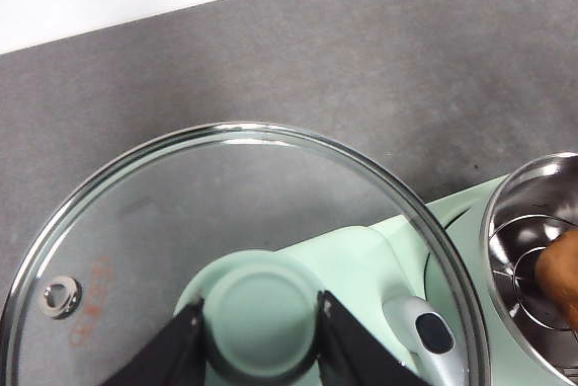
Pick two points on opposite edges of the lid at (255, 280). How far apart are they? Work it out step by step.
Actual size ≈ 15.3 cm
Edge pixels: (8, 297), (463, 266)
Size in the image = sqrt((463 - 8)^2 + (297 - 266)^2) = 456 px
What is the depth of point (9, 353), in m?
0.141
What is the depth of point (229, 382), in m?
0.107
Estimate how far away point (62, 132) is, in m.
0.451
